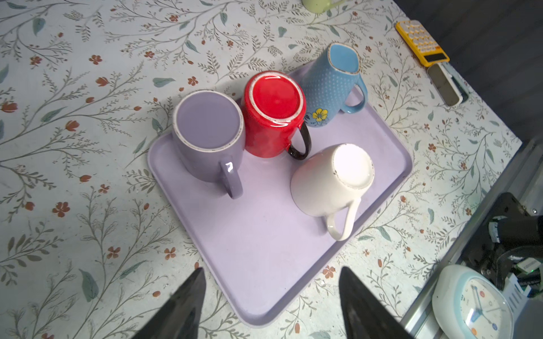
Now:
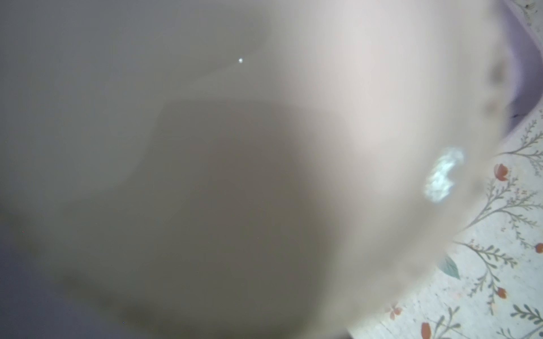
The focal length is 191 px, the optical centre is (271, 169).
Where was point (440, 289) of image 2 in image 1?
[384, 245]
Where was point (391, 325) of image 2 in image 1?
[366, 259]
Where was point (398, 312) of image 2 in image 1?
[368, 253]
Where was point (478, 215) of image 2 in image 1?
[396, 216]
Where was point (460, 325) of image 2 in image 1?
[393, 262]
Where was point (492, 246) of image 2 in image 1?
[403, 229]
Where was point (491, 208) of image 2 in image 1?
[401, 213]
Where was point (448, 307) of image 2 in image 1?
[388, 253]
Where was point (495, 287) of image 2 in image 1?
[406, 246]
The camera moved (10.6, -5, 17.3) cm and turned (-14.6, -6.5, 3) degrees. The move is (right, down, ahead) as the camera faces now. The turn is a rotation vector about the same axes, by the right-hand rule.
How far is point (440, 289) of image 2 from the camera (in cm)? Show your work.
Match in image 1: (384, 245)
Lens distortion: small, but non-square pixels can throw off triangulation
Depth ≈ 12.8 cm
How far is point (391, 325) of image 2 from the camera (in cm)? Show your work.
Match in image 1: (366, 259)
Lens distortion: small, but non-square pixels can throw off triangulation
Depth ≈ 12.3 cm
